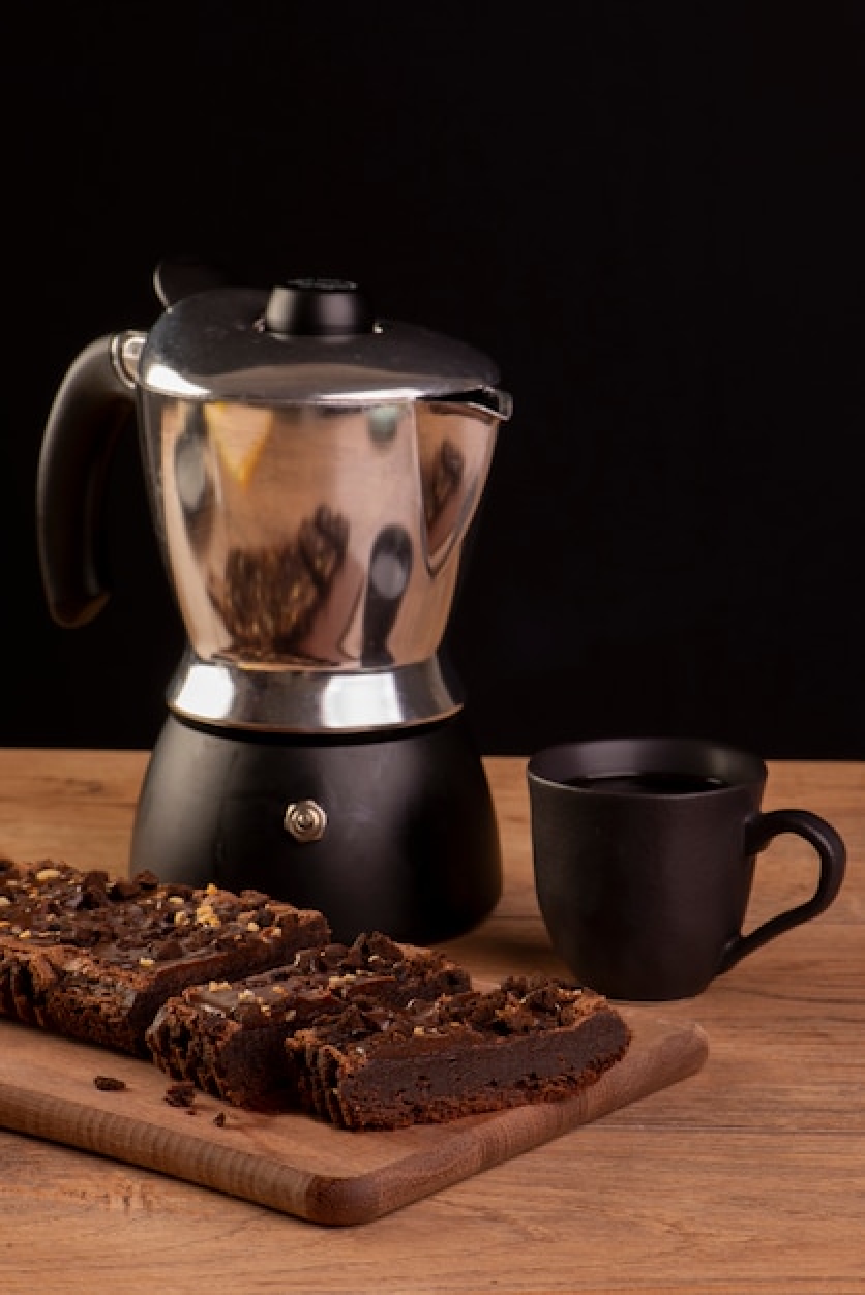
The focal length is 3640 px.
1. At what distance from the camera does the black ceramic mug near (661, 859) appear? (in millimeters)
1030 millimetres
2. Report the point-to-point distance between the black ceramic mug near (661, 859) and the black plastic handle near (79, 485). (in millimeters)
237 millimetres
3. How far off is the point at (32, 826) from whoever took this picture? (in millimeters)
1213 millimetres
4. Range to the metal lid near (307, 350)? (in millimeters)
1062 millimetres
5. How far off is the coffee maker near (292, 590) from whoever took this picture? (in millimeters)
1075 millimetres
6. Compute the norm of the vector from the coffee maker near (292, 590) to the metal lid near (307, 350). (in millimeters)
71 millimetres
